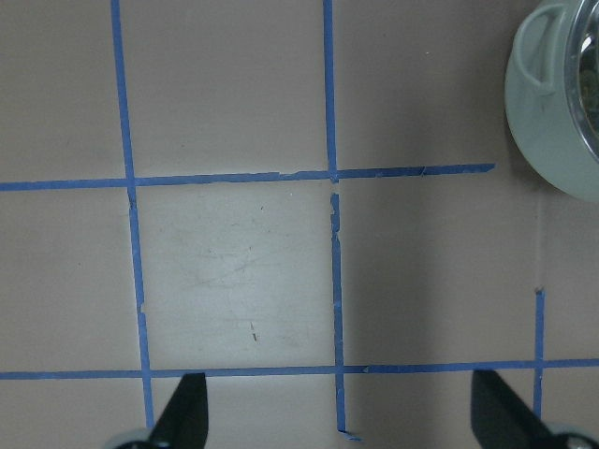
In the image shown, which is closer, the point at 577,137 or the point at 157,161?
the point at 577,137

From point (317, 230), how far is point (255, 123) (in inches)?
5.63

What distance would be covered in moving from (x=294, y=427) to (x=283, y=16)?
1.618 ft

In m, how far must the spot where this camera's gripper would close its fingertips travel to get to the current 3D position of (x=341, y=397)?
0.411

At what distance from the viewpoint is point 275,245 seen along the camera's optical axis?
1.693ft

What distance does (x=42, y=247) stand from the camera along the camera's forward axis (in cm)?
52.5

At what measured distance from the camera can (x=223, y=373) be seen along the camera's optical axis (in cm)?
54.0

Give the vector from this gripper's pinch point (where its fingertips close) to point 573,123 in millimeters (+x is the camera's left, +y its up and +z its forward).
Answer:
(-210, 141, 195)

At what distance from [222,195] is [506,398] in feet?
1.392

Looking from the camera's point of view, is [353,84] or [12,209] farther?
[12,209]

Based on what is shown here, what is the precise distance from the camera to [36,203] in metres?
0.518

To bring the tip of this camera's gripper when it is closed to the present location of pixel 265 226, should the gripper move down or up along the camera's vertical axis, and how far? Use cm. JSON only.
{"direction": "up", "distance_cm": 5.5}

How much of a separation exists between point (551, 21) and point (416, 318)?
1.095 ft

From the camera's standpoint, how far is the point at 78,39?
0.491 m

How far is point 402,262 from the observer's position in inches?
20.20

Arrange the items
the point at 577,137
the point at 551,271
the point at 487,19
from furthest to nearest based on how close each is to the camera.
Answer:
the point at 551,271 > the point at 487,19 > the point at 577,137

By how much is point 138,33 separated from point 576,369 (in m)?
0.650

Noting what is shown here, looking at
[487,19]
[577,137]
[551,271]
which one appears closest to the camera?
[577,137]

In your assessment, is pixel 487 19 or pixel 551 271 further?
pixel 551 271

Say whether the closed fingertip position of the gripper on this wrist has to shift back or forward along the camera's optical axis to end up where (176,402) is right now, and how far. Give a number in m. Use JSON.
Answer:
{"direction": "back", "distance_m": 0.036}

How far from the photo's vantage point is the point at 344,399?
1.767 feet

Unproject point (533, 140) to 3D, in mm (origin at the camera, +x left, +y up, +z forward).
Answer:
(-227, 82, 427)

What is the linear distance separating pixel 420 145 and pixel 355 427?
356 millimetres

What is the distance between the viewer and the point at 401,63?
19.02 inches

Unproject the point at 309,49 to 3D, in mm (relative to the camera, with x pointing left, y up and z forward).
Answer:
(-6, 196, 485)

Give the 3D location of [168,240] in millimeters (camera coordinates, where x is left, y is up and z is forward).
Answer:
(162, -21, 519)

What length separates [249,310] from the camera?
20.77 inches
